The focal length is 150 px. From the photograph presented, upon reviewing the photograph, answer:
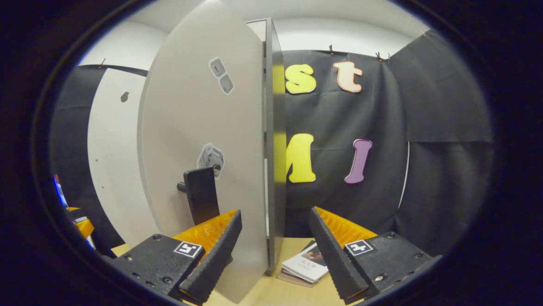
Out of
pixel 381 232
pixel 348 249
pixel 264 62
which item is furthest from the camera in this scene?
pixel 381 232

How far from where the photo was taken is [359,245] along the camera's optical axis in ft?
0.207

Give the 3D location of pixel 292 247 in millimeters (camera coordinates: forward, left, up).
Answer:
(657, -119, -594)

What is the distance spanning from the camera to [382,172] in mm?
696

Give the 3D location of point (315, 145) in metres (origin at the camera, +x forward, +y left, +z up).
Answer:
(0.803, -0.249, 0.049)

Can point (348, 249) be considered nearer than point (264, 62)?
Yes

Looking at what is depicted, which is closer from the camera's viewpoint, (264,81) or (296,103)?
(264,81)

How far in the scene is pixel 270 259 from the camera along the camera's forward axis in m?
0.333

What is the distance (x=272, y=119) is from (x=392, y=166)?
2.731 feet

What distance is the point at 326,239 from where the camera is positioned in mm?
89

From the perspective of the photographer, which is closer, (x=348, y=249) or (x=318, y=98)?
(x=348, y=249)

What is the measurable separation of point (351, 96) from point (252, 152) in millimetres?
779

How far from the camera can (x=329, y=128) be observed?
2.554 ft

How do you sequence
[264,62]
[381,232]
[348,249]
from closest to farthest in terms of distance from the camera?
[348,249] < [264,62] < [381,232]

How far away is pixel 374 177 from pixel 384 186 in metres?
0.108

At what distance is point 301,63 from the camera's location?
78.3cm

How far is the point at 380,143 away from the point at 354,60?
64.2 cm

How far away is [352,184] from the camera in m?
0.763

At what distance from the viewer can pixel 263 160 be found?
30.6cm

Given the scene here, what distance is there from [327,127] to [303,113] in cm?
16.4

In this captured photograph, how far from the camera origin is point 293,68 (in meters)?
0.793

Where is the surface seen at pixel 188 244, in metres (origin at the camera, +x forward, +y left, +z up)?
(0.066, 0.053, -0.066)

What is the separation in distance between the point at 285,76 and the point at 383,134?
0.713 metres
